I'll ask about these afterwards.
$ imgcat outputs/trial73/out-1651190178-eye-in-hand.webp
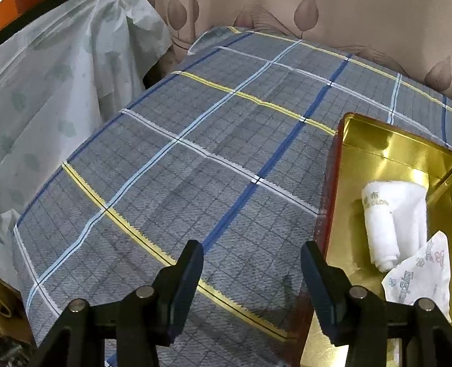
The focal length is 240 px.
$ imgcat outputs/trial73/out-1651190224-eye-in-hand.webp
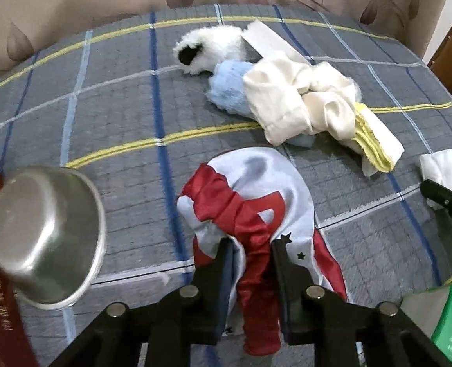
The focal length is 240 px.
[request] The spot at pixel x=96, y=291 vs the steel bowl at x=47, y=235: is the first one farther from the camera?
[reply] Yep.
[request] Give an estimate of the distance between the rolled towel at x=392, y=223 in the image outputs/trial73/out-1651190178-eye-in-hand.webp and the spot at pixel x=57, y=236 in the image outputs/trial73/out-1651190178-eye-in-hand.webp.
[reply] 314mm.
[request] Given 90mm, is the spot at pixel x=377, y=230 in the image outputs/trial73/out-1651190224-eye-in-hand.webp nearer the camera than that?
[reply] Nope.
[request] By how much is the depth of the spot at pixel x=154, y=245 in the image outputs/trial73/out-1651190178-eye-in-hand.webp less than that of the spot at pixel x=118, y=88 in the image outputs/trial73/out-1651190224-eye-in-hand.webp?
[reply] 44mm.
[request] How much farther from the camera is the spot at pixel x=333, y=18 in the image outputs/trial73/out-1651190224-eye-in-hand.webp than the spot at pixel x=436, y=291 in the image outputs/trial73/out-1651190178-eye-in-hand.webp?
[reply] 250mm.
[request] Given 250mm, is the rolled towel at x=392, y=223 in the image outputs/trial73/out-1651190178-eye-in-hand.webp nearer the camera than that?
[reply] Yep.
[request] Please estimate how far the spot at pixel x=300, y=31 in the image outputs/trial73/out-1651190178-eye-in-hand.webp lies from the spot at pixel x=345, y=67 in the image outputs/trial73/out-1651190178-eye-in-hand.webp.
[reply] 141mm.
